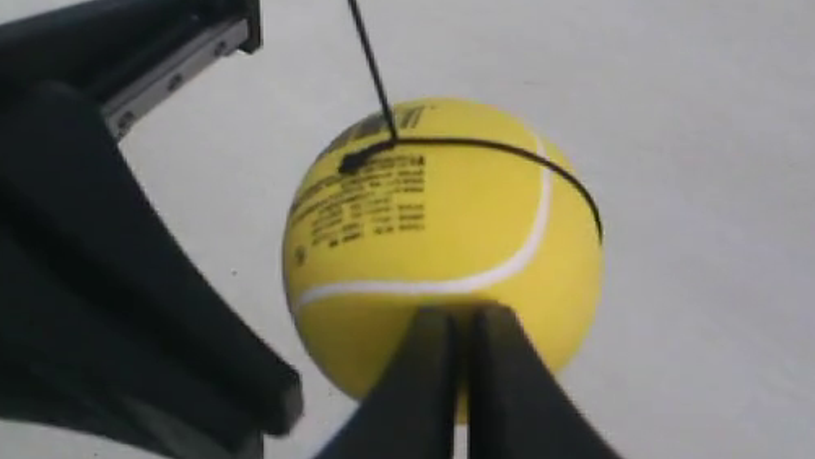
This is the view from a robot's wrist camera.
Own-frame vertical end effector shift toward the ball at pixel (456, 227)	Up.
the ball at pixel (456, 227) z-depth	0.115 m.
